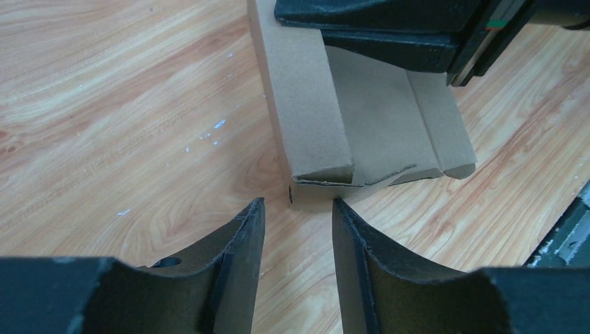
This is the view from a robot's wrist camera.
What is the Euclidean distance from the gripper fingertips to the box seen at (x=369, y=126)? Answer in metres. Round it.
0.10 metres from the fingertips.
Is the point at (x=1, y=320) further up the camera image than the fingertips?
No.
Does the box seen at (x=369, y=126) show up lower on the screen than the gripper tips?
No.
